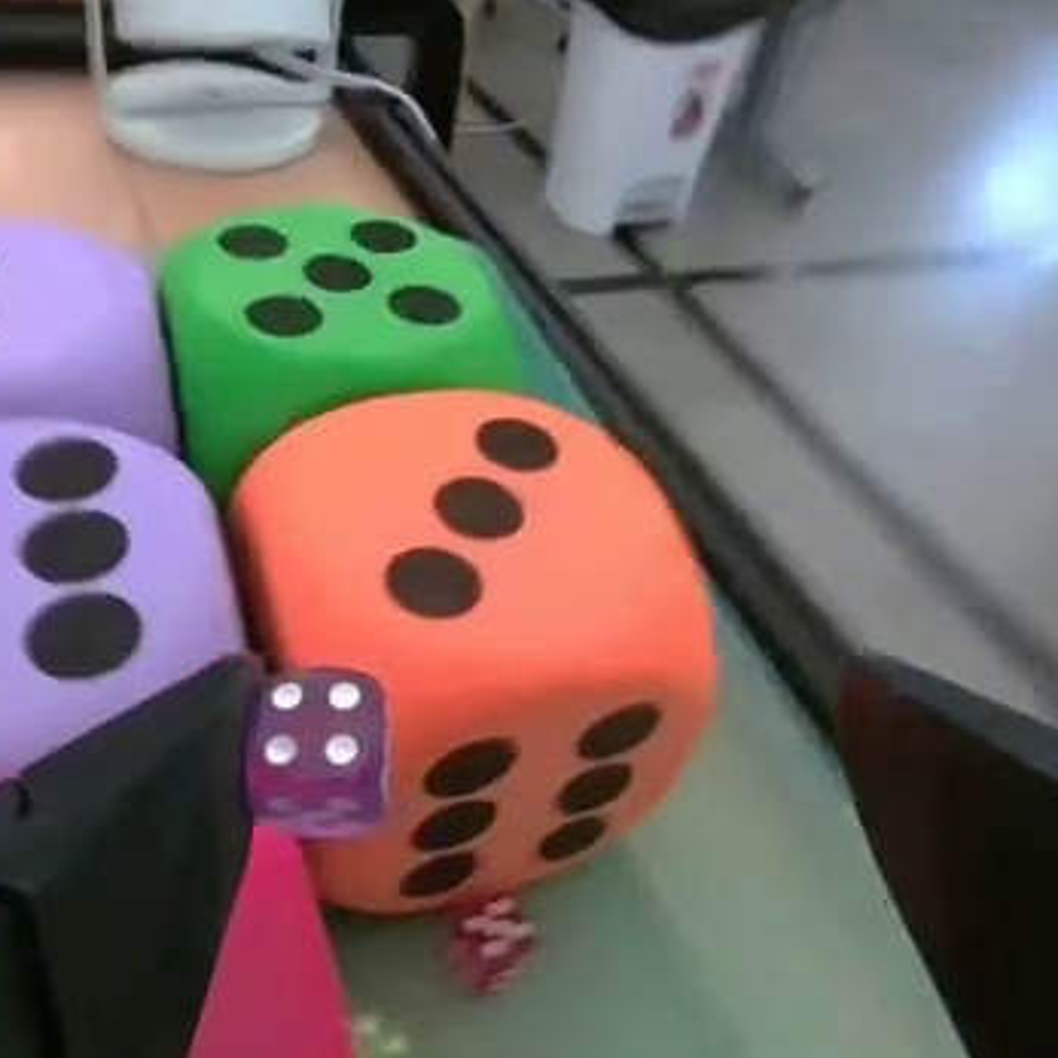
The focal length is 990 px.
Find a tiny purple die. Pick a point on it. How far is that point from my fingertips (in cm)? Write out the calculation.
Where the fingertips would meet: at (553, 698), depth ≈ 10.9 cm
Tiny purple die: at (318, 748), depth ≈ 9.9 cm
Ahead = object depth - fingertip depth = 9.9 - 10.9 = -1.0 cm
Right of the fingertips ≈ -2.5 cm
Down from the fingertips ≈ 0.3 cm
Straight-line distance = √(ahead² + right² + down²) = √((-1.0)² + (-2.5)² + 0.3²) = 2.7 cm
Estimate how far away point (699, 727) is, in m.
0.183
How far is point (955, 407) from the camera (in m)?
1.916
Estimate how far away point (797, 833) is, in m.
0.228
